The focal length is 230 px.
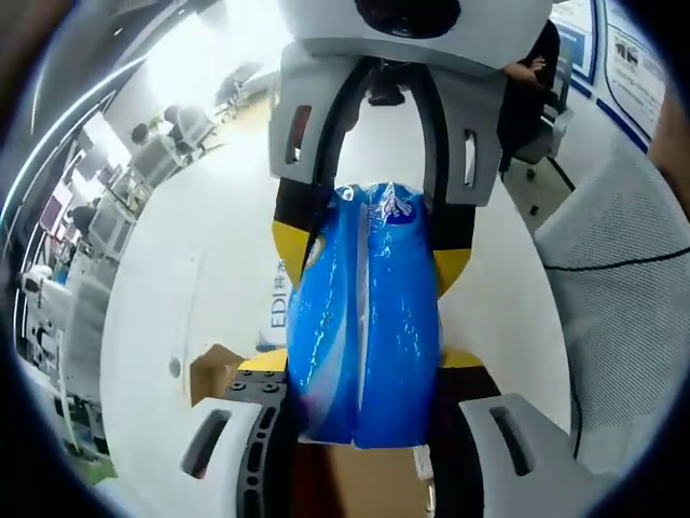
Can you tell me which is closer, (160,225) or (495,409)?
(495,409)

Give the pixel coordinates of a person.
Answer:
[528,76]

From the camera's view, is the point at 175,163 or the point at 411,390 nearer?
the point at 411,390

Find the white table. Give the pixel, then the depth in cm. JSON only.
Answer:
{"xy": [183, 270], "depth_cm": 38.0}

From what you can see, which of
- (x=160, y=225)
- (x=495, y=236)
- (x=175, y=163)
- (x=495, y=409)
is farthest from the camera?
(x=175, y=163)

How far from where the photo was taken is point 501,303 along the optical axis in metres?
0.225

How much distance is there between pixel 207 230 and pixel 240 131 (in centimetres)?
293.6

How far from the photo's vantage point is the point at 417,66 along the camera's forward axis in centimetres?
6.8

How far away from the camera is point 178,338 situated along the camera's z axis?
0.300 meters

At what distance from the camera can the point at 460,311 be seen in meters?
0.235

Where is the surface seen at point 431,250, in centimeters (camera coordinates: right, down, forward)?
(3.6, 0.0, 10.3)

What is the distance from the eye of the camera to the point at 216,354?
0.581ft

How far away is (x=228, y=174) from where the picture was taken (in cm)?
52.1

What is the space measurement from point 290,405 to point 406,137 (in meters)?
0.465

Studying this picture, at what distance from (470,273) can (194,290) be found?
45.0cm

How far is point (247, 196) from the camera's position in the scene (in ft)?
1.435

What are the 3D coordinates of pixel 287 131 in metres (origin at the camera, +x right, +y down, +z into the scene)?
(-0.029, -0.052, 0.086)

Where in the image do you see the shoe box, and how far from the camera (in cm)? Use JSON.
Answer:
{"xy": [216, 372], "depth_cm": 23.4}

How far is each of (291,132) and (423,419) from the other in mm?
128

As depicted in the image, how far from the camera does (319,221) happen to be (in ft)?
0.357
